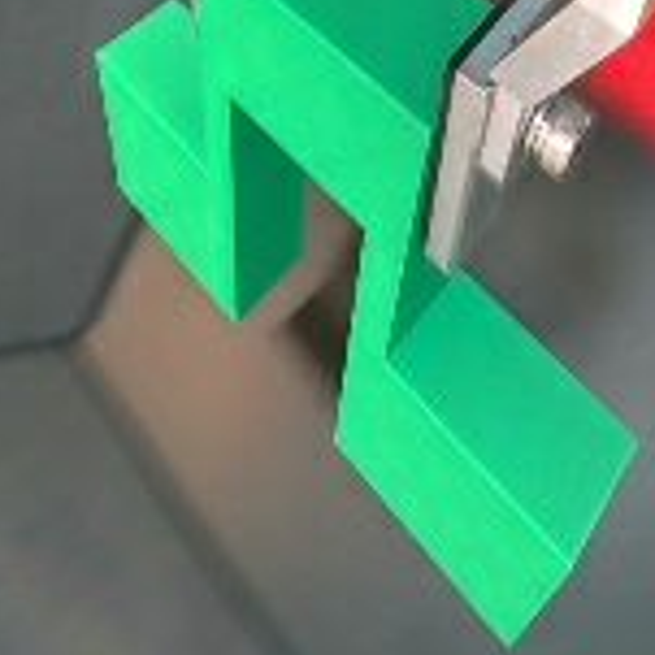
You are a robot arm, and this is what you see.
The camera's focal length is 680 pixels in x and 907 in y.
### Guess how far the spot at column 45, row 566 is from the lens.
48.7 centimeters

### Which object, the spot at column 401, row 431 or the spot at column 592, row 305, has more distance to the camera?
The spot at column 592, row 305

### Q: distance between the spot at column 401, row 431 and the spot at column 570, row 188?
27.7 centimeters

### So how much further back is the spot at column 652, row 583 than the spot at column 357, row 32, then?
26.9 centimeters

